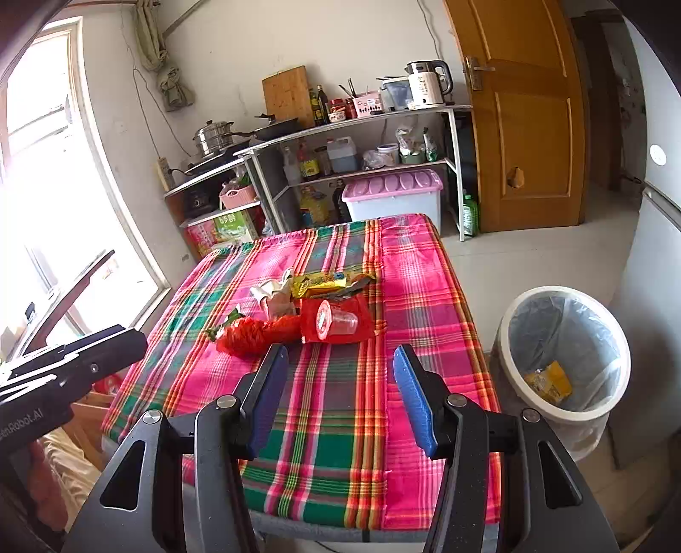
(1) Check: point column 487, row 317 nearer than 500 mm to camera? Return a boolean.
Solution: false
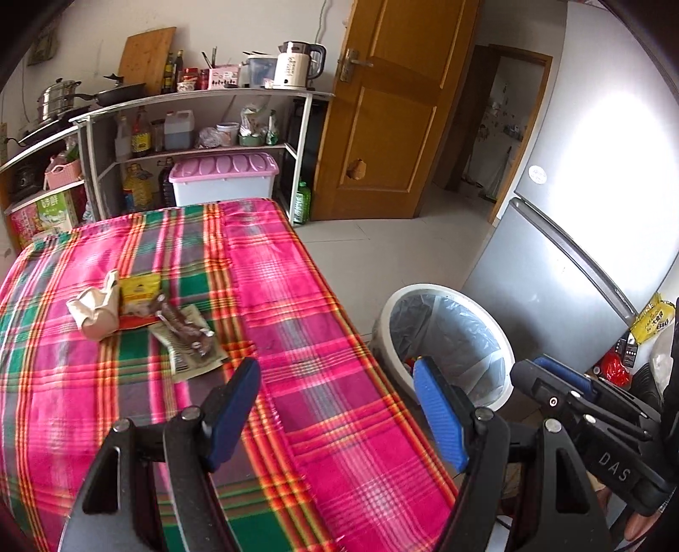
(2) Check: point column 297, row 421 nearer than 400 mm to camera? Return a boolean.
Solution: true
